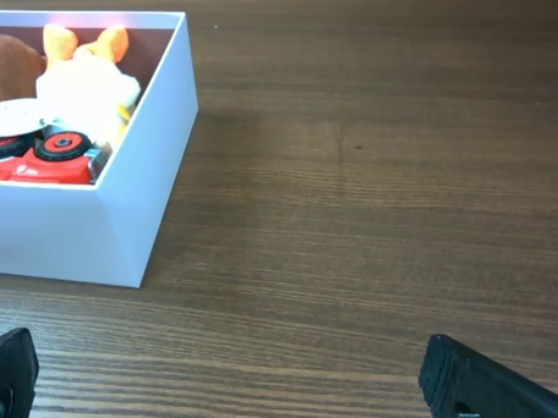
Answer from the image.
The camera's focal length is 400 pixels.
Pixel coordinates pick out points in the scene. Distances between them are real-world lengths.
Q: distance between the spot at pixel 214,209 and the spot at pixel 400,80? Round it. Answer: Around 25 cm, point to point.
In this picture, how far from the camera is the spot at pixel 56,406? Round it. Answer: About 20 cm.
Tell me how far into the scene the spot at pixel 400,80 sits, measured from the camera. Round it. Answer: Estimated at 41 cm.
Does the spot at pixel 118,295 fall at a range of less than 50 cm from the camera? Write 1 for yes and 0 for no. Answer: 1
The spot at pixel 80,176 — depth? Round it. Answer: Maybe 23 cm.
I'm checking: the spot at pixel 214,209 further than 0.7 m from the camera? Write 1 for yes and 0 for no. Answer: 0
